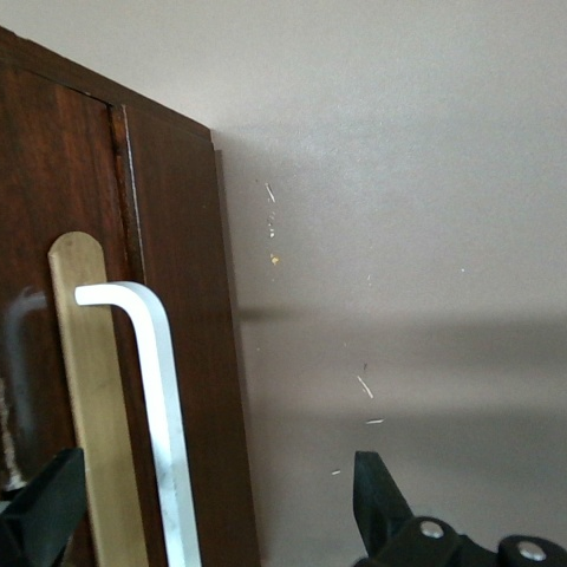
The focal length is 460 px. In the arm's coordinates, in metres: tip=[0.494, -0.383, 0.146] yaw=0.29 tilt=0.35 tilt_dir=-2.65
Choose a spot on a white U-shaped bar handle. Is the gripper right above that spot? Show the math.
White U-shaped bar handle: pixel (131, 295)
Going straight down, the gripper lands at: (310, 345)
Gap right in the image ≈ -0.033 m
Gap up in the image ≈ 0.059 m
Image right, in the arm's axes = (cos(yaw), sin(yaw)) = (cos(0.29), sin(0.29)) = (0.958, 0.286)
Image up, in the arm's axes = (-sin(yaw), cos(yaw)) = (-0.286, 0.958)
Move = gap right × image right + gap up × image up = -0.033 × (0.958, 0.286) + 0.059 × (-0.286, 0.958) = (-0.048, 0.047) m
Target = tip + move = (0.494, -0.383) + (-0.048, 0.047) = (0.446, -0.336) m
Distance to move = √((-0.048)² + 0.047²) = 0.067 m
Lined up (within 0.02 m)? 0.067 ≥ 0.02, so no
